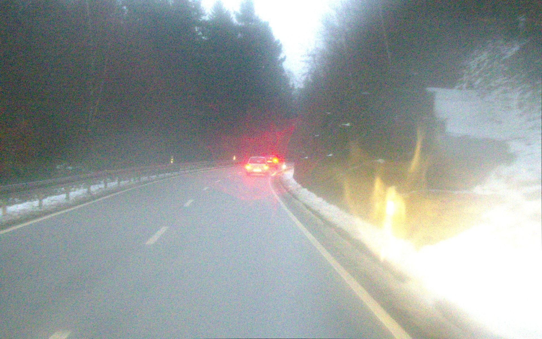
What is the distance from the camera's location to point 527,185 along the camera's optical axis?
13.7 m

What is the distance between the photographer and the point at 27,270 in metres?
12.6

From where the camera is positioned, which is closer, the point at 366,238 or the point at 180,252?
the point at 180,252

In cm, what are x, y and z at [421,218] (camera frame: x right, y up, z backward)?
(229, -78, -1462)

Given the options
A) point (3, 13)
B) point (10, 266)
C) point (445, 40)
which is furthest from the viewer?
point (445, 40)

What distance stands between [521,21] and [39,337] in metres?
23.9

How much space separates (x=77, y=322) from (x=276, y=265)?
5592 mm

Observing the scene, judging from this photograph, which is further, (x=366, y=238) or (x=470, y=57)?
(x=470, y=57)

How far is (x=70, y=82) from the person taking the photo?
51.1 metres

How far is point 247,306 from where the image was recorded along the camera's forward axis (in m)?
9.89

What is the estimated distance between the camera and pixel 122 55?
58.1 m

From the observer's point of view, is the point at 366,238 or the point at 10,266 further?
the point at 366,238

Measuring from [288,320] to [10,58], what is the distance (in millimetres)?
29915

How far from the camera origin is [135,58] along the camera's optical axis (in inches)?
2278

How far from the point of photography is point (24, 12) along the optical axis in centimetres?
4127

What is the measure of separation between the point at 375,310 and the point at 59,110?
43813mm

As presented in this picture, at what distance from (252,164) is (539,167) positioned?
2136 inches

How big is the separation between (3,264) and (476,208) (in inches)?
264

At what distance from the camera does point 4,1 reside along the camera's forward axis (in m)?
41.4

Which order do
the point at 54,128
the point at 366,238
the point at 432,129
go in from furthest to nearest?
the point at 54,128
the point at 432,129
the point at 366,238

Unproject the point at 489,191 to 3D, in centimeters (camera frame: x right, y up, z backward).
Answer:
(323, -37, -1419)

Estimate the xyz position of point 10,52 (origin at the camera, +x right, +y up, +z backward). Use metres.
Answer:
(-9.86, 4.28, -36.87)

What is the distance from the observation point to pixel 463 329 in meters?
8.67
